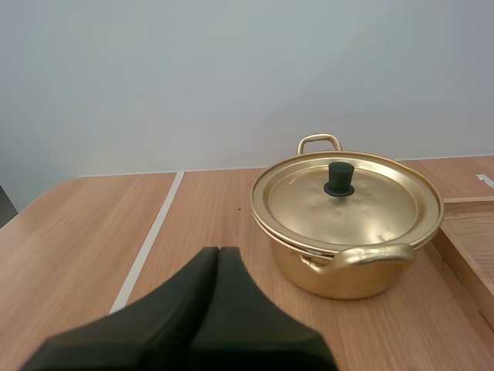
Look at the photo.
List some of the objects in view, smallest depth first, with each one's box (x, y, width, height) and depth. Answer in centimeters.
- gold pot with lid: [251, 134, 193, 165]; 24.4 cm
- wooden tray: [432, 196, 62, 132]; 30.5 cm

